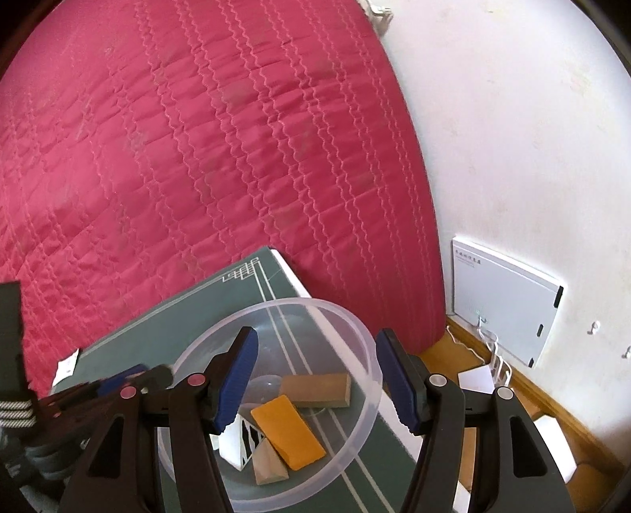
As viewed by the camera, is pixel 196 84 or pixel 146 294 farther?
pixel 146 294

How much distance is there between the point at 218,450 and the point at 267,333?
0.149 m

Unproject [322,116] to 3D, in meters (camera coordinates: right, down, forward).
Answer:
(0.017, -0.329, 0.510)

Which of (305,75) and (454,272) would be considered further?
(454,272)

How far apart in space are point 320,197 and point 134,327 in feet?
1.754

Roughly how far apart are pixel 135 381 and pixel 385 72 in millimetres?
794

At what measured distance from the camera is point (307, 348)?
245 mm

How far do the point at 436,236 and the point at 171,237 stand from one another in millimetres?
770

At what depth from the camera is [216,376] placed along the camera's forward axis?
0.077m

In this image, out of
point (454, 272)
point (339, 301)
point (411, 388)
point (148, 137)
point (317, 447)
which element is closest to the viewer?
point (411, 388)

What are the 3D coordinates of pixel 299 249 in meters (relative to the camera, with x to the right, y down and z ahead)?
(-0.037, -0.018, 0.583)

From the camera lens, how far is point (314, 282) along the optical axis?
616 millimetres

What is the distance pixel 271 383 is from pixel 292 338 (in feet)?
0.203

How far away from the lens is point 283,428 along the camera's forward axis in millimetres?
143

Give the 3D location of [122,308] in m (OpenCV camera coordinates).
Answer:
(-0.478, 0.124, 0.459)

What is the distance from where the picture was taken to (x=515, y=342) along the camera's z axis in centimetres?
55.4

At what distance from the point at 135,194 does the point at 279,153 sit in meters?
0.335

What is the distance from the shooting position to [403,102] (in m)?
0.572

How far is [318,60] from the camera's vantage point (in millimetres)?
457

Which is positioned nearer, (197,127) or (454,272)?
(197,127)

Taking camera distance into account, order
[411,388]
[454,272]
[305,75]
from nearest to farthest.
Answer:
[411,388], [305,75], [454,272]

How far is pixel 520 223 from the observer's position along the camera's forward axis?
44.5cm

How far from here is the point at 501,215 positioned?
49.8cm
